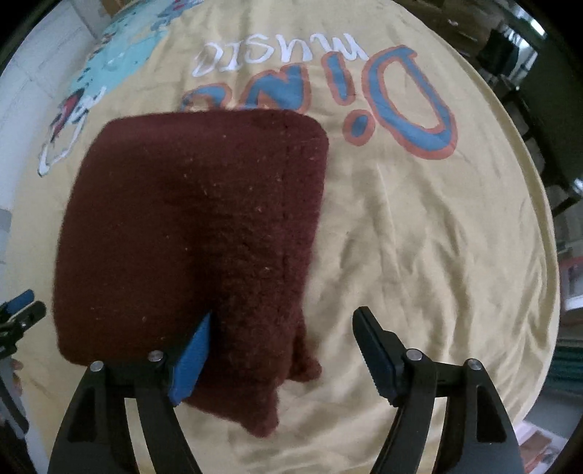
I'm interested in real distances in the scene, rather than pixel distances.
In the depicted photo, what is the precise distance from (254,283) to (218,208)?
1.90 inches

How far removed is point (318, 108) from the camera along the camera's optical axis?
20.6 cm

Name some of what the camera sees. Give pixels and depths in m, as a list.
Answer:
- dark red fuzzy cloth [190, 226]: 0.125 m
- yellow sheet [419, 255]: 0.173 m

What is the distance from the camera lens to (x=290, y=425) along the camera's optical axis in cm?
16.1

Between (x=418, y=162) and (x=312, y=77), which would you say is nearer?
(x=418, y=162)

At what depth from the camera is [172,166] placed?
12.8 centimetres

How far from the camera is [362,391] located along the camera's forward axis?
160 mm

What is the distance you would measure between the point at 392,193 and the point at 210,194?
0.154m

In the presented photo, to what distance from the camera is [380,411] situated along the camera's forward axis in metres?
0.154

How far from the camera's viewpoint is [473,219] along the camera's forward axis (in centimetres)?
17.2

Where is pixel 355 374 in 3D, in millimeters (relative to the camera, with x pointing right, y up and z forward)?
(58, -107, 163)

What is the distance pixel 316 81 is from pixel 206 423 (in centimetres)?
40.2

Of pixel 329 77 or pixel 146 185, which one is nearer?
pixel 146 185

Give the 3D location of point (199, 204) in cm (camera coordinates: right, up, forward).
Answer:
(-5.2, 2.6, 12.5)

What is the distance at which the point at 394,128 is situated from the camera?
0.195 metres

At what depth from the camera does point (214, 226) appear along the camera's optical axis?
12.3cm

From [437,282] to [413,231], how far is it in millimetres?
52

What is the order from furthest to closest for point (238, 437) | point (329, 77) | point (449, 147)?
1. point (329, 77)
2. point (449, 147)
3. point (238, 437)
